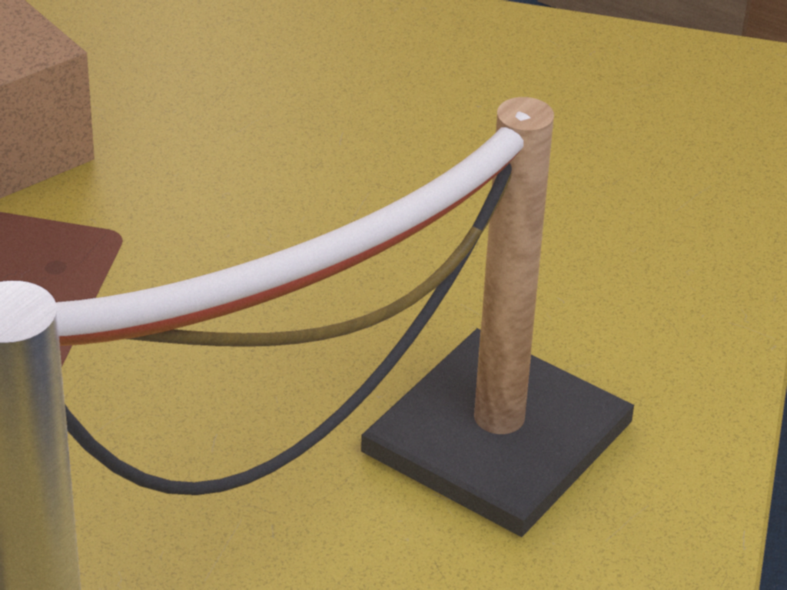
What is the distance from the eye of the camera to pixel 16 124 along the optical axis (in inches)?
45.62

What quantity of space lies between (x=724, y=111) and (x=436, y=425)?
328 mm

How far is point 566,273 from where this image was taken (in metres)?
1.149

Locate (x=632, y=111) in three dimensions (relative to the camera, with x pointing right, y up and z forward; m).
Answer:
(0.136, 0.105, 1.261)

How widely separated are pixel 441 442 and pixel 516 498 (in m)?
0.049

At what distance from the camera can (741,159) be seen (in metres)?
1.229

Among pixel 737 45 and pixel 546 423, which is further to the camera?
pixel 737 45

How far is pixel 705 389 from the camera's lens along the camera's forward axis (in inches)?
42.67

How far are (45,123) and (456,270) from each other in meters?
0.329

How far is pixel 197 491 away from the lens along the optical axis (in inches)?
32.31

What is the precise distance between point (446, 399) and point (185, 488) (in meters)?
0.259

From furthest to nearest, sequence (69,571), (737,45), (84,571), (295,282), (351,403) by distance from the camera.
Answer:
(737,45) → (84,571) → (351,403) → (295,282) → (69,571)

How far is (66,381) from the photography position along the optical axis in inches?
42.28

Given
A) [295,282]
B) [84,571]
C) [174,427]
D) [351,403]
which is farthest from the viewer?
[174,427]

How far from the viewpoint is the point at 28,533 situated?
0.722 metres

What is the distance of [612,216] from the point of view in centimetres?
118.6

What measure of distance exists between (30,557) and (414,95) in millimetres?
588

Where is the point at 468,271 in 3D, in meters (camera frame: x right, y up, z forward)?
(0.039, 0.012, 1.147)

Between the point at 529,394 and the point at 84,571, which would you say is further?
the point at 529,394

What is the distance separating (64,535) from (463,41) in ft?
2.098

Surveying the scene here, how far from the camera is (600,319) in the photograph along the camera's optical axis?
3.680 ft

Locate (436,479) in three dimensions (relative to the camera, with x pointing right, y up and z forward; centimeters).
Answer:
(2.0, -8.5, 101.7)

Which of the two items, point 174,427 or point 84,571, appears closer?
point 84,571
